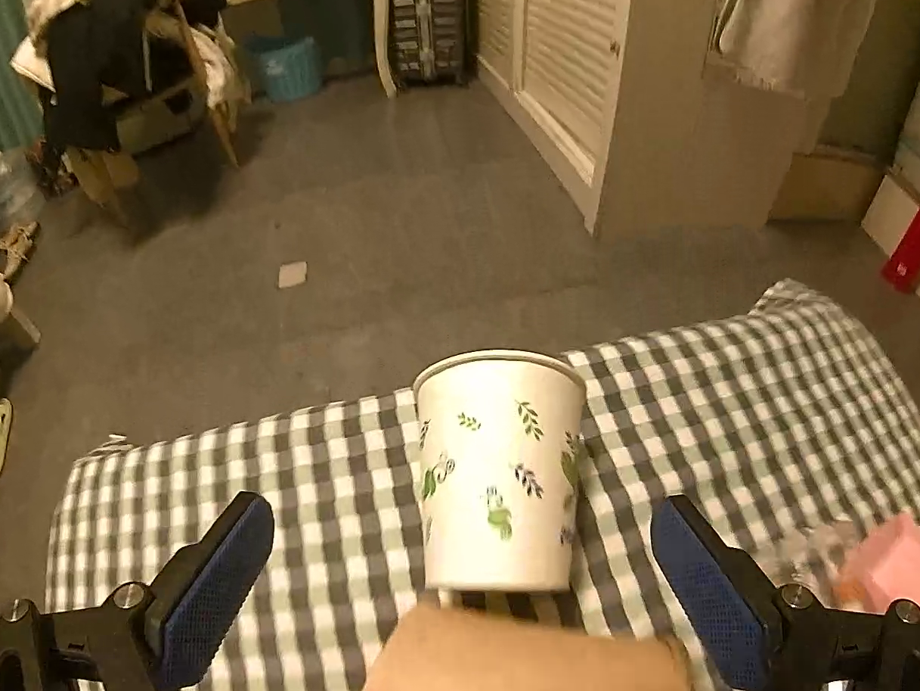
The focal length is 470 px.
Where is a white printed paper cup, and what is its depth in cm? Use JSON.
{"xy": [500, 443], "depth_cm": 15.3}
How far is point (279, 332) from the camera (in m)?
0.94
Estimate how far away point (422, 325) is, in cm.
93.9
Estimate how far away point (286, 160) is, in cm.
140.6
